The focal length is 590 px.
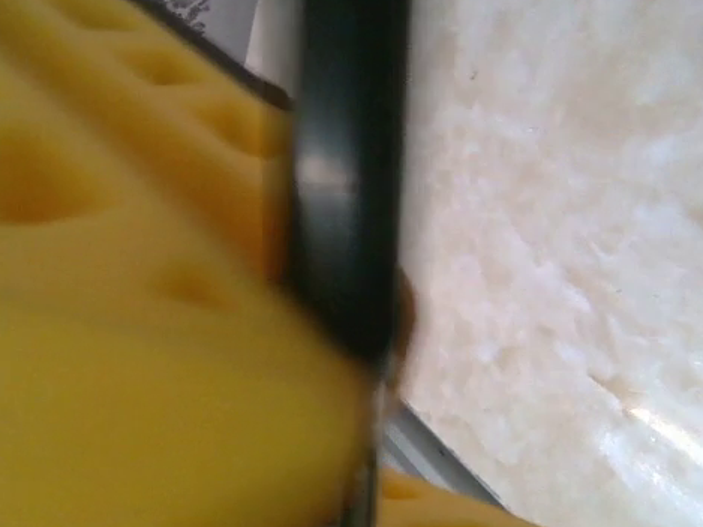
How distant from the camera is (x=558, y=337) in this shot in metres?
0.279

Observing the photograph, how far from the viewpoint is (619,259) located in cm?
25.6

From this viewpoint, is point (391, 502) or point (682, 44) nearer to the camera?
point (391, 502)

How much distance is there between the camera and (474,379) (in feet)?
1.057

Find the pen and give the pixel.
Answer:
(350, 132)

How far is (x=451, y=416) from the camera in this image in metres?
0.335

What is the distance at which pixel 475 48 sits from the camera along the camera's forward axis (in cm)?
34.0

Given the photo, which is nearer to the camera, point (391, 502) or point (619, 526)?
point (391, 502)

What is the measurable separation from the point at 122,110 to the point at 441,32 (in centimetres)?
34.4

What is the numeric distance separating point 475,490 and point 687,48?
0.228 metres

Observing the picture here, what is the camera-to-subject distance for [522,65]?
0.310 metres

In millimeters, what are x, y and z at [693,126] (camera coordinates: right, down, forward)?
(130, -52, 234)

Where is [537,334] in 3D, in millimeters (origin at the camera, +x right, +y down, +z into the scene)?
(89, 34, 289)

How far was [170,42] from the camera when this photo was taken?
0.222 feet

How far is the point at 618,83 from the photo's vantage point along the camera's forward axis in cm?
26.2

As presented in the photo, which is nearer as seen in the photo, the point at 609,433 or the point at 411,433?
the point at 609,433

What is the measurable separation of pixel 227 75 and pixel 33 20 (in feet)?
0.069
